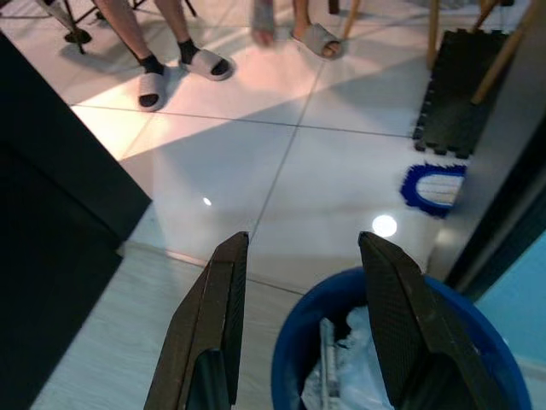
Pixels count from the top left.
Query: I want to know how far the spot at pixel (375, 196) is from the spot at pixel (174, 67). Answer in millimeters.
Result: 944
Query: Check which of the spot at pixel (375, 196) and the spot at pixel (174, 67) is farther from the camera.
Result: spot at pixel (174, 67)
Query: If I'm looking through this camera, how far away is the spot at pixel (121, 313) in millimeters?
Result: 834
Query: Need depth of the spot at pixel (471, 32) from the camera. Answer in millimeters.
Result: 1095
